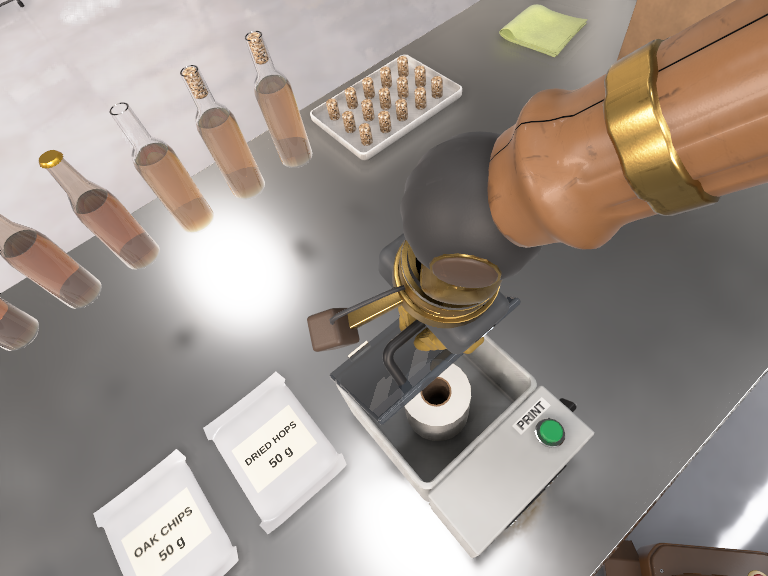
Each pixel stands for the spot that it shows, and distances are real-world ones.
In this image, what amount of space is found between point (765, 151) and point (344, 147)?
0.826 m

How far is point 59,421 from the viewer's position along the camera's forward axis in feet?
2.180

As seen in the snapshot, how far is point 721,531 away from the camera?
1256 millimetres

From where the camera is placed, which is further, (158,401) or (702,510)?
(702,510)

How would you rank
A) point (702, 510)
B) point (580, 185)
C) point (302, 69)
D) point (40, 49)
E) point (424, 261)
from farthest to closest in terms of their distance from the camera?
point (40, 49)
point (302, 69)
point (702, 510)
point (424, 261)
point (580, 185)

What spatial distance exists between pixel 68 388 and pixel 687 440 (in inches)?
33.30

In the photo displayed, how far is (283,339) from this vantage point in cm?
69.2

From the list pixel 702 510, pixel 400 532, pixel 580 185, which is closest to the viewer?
pixel 580 185

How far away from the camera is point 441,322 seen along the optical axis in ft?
0.939

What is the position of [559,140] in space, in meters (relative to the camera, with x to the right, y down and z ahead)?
(0.060, -0.050, 0.158)

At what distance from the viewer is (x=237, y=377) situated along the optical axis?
0.668 m

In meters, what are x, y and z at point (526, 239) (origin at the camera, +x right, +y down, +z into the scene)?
(0.058, -0.020, 0.189)

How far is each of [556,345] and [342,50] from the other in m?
2.499

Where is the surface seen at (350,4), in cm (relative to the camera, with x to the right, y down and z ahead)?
(-20.8, -176.2, 288.3)

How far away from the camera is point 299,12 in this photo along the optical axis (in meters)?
2.903

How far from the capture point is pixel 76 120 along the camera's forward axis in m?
2.575

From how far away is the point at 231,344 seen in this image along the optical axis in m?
0.698

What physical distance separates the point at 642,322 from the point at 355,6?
290.0cm

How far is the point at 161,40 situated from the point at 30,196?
131.6cm

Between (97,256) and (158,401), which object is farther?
(97,256)

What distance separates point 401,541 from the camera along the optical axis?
21.15 inches

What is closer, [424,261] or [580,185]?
[580,185]

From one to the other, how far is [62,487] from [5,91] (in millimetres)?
3233
